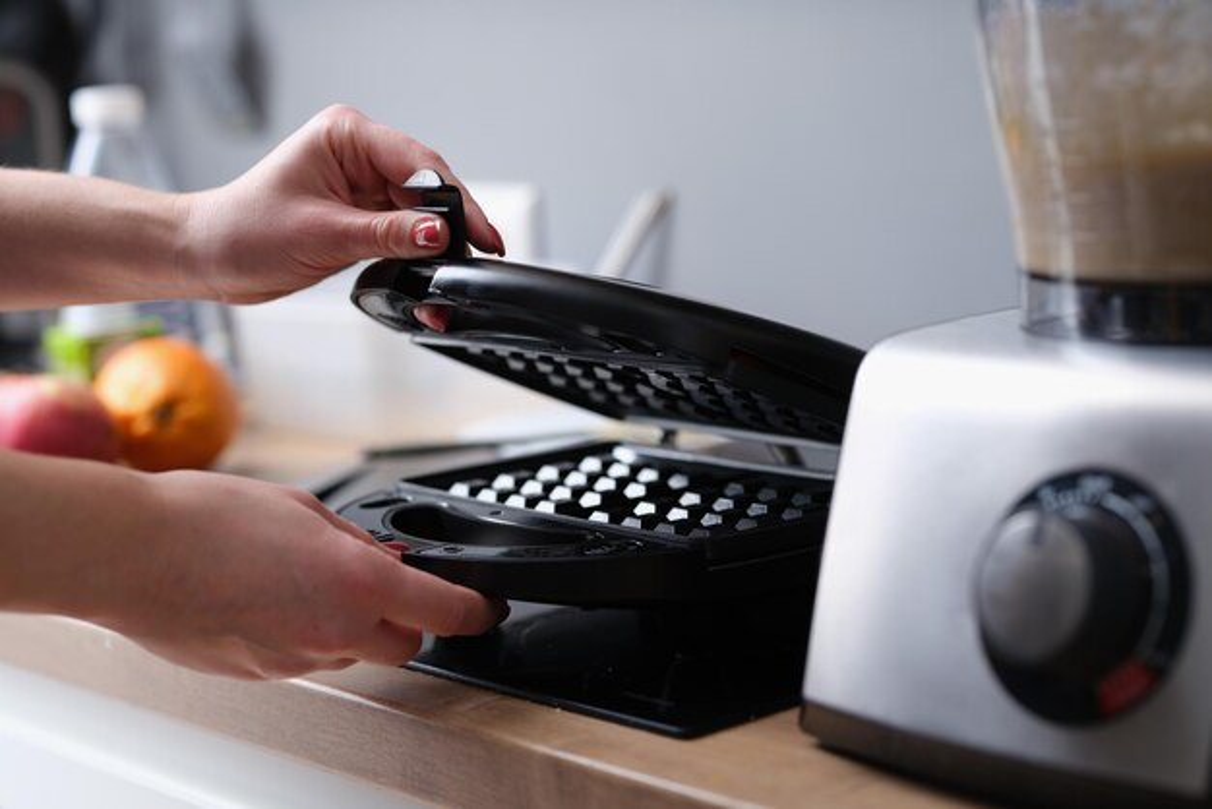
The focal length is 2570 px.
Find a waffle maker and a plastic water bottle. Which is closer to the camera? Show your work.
Waffle maker: at (610, 484), depth ≈ 111.7 cm
Plastic water bottle: at (134, 167), depth ≈ 172.1 cm
Depths: 111.7 < 172.1
Answer: waffle maker
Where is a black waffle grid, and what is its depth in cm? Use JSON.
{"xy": [645, 494], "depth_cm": 110.3}
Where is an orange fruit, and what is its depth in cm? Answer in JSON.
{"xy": [167, 403], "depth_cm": 144.1}
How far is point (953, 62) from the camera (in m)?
1.42
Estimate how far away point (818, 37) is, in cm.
149.0
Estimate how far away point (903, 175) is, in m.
1.47
